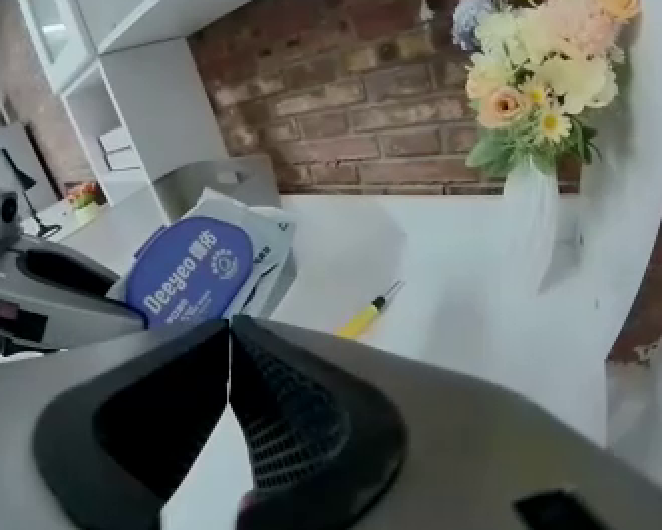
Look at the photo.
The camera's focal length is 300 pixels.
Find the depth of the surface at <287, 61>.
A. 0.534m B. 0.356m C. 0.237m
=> A
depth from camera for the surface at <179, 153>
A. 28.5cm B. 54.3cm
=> B
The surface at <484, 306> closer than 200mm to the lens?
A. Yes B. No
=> B
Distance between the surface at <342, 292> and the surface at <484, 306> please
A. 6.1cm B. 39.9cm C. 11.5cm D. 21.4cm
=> D
